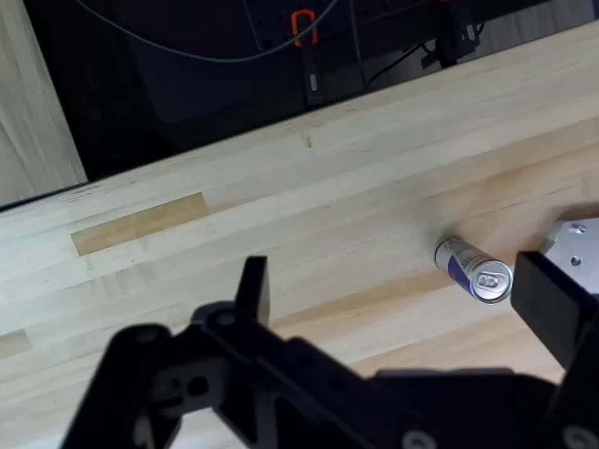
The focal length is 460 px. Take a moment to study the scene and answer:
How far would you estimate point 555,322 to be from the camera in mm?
134

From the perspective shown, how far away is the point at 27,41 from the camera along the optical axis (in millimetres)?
537

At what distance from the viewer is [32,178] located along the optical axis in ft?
1.85

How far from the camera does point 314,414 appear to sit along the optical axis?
0.08 meters

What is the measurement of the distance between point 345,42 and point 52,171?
0.46 meters

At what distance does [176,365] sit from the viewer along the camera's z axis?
4.35 inches

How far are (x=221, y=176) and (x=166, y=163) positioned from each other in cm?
7.5

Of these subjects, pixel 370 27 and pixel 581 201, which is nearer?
pixel 581 201

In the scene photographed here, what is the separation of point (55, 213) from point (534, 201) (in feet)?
2.19

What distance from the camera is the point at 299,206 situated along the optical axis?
636 millimetres

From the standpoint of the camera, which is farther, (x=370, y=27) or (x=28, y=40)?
(x=370, y=27)

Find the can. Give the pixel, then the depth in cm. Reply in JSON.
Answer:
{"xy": [472, 269], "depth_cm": 52.2}

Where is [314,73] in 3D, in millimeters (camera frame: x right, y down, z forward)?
(23, -227, 691)

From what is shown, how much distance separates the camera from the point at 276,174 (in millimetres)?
627

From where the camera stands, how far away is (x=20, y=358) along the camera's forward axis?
66.1 cm

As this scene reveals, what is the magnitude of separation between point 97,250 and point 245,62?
351 millimetres

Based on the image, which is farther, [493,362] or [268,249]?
[493,362]

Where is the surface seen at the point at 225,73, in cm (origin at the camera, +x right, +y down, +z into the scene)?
(-11.3, -23.2, 70.2)

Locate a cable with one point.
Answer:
[312,35]
